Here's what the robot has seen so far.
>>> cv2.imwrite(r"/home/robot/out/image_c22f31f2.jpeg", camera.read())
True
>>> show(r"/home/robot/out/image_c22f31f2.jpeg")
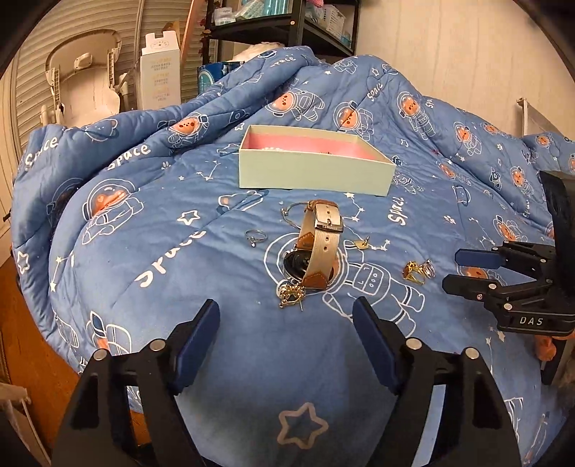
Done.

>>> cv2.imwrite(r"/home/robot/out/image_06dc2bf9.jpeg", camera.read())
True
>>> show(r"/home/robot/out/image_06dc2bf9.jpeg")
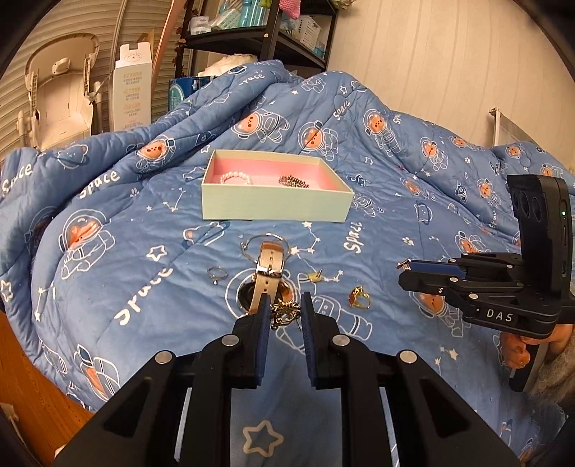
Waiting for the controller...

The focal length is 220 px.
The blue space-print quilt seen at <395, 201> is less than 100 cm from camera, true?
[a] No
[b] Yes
b
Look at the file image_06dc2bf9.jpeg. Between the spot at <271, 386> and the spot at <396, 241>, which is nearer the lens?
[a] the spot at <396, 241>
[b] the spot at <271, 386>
b
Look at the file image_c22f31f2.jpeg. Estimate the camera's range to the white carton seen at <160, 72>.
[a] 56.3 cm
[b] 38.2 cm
b
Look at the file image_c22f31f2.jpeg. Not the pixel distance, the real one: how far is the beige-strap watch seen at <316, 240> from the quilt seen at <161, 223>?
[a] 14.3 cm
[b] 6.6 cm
a
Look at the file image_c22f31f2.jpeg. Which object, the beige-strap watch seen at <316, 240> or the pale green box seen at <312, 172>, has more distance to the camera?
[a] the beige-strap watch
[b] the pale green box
b
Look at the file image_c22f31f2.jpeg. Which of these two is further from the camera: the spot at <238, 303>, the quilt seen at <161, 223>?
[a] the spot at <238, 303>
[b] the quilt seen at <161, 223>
b
